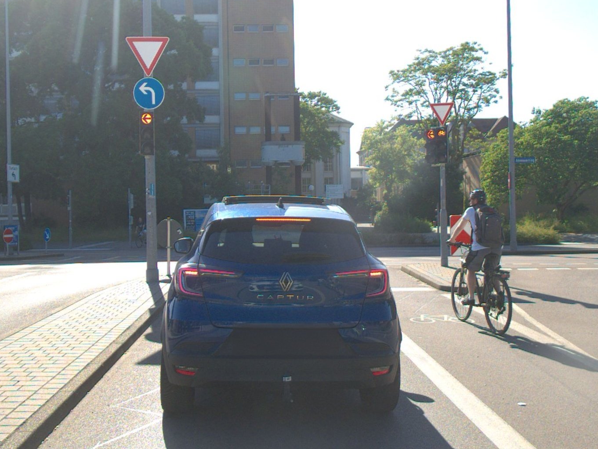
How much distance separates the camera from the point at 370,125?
78232 mm

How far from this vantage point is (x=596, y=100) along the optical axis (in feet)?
156

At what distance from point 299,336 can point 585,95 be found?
48049 millimetres

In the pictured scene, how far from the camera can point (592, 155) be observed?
4202 cm

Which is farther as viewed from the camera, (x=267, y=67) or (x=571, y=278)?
(x=267, y=67)

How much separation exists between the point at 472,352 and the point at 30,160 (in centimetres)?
4478

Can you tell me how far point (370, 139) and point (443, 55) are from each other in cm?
1341

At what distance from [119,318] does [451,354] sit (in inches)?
167

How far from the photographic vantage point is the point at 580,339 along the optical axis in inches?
338

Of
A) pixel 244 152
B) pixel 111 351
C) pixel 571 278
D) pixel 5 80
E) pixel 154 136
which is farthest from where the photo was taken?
pixel 244 152

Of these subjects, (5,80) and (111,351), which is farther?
(5,80)

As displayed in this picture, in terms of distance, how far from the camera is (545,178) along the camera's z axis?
151 ft

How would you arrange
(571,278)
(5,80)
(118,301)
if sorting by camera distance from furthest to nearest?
(5,80)
(571,278)
(118,301)

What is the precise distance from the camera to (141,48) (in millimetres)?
13600

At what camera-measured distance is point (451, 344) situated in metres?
8.19

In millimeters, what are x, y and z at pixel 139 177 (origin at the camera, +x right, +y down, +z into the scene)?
(-11741, -3342, 51906)

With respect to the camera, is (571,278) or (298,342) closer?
(298,342)

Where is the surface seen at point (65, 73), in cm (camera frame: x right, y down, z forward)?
(-1630, -1001, 4878)

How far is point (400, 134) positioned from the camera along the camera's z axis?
79696 millimetres

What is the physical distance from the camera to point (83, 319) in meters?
9.04

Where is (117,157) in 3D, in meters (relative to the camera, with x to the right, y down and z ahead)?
(-13.44, -4.71, 51.86)

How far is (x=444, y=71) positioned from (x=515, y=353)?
62.6m

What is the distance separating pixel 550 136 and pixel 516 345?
38.2 m
